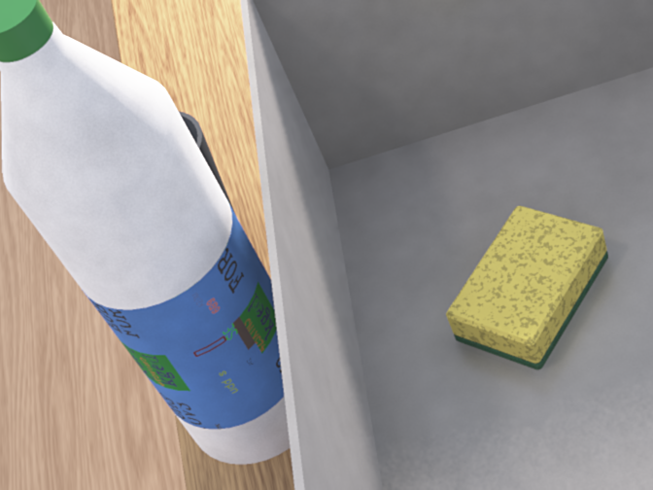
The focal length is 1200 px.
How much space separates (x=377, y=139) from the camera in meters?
0.826

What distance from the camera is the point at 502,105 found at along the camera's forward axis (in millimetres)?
817

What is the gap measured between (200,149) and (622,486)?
1.030 ft

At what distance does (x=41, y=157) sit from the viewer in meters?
0.534

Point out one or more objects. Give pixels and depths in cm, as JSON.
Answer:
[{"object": "bottle", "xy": [140, 228], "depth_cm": 55.8}, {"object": "sponge", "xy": [528, 286], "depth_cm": 68.9}]

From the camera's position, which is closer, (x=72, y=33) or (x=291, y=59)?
(x=291, y=59)

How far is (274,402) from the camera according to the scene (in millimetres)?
676

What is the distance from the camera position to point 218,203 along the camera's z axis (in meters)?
0.599

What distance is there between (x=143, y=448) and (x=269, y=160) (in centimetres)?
125.5

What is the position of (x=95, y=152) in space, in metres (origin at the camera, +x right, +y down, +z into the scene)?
(-0.102, -0.041, 0.533)

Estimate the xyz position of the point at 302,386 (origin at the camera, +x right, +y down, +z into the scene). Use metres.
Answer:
(-0.011, 0.063, 0.537)

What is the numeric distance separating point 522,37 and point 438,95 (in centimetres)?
6.8

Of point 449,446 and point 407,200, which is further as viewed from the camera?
point 407,200

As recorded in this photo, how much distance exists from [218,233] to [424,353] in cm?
17.7

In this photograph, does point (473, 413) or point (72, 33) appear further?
point (72, 33)

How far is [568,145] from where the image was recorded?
2.580 feet

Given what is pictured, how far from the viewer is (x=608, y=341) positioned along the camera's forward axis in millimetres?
681

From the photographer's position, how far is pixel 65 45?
0.527 meters
